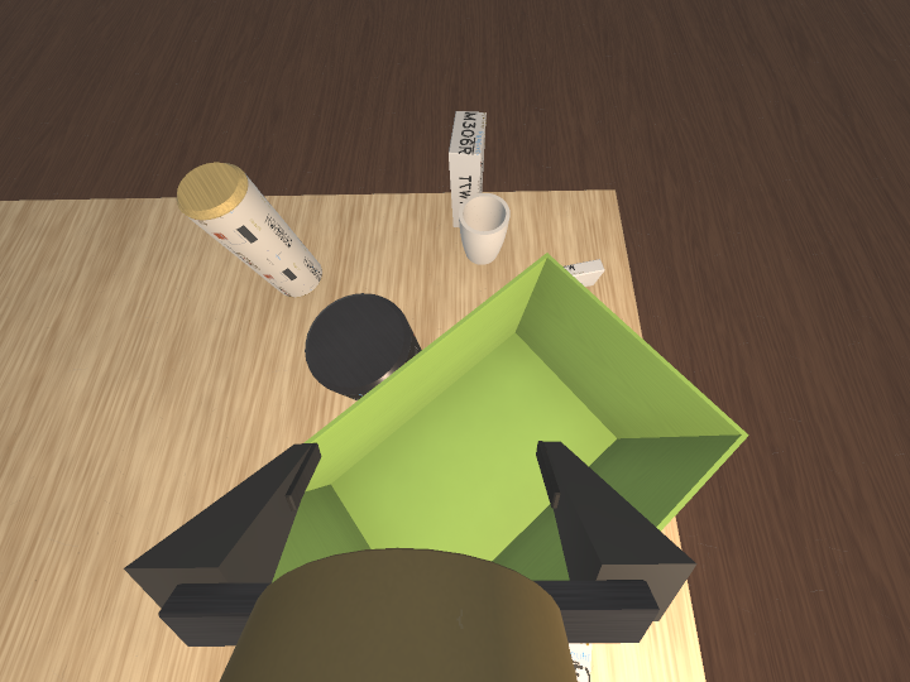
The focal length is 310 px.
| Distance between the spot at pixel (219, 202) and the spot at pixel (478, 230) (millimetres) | 234 |
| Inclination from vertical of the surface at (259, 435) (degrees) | 90 |
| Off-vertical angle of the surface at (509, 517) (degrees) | 90 |
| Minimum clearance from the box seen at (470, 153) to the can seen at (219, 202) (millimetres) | 160 |
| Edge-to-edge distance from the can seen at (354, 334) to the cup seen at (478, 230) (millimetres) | 110 |
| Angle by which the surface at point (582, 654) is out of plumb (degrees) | 90 |
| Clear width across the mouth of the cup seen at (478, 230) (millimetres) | 42 |
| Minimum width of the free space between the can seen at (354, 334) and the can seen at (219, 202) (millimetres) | 96 |
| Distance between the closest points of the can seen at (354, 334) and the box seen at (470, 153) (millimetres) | 150 |
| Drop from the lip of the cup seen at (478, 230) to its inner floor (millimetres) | 56 |
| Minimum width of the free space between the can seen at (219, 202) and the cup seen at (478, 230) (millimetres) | 158 |
